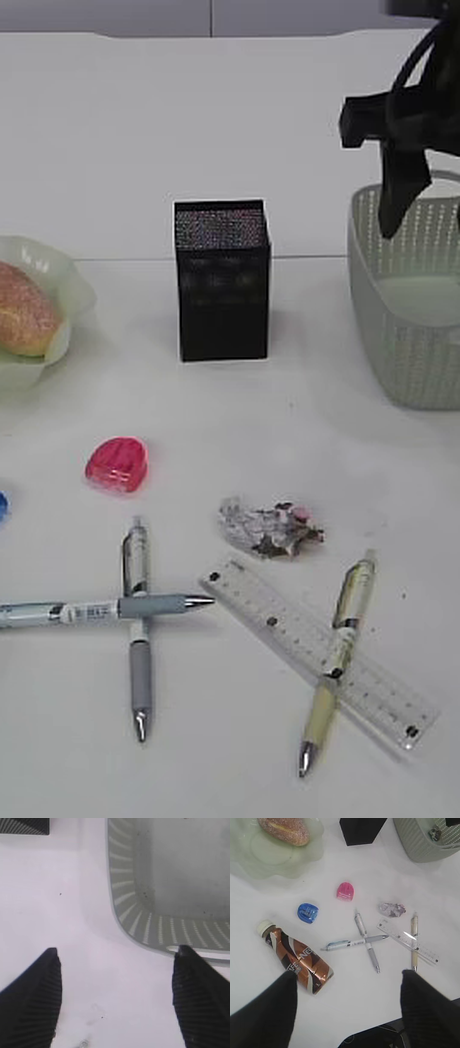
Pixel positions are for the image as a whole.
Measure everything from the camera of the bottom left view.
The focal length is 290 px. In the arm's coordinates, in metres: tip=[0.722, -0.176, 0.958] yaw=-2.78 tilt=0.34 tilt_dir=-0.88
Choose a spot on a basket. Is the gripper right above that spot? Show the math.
Basket: pixel (123, 911)
Going straight down, the gripper lands at: (127, 915)
Gap right in the image ≈ -0.003 m
Gap up in the image ≈ 0.002 m
Image right, in the arm's axes = (cos(yaw), sin(yaw)) = (cos(-2.78), sin(-2.78)) = (-0.935, -0.354)
Image up, in the arm's axes = (-sin(yaw), cos(yaw)) = (0.354, -0.935)
Move = gap right * image right + gap up * image up = -0.003 * (-0.935, -0.354) + 0.002 * (0.354, -0.935) = (0.004, -0.001) m
New position = tip + move = (0.722, -0.176) + (0.004, -0.001) = (0.726, -0.177) m
Distance to move = sqrt(0.004^2 + (-0.001)^2) = 0.004 m
Lined up (within 0.02 m)? 0.004 < 0.02, so yes
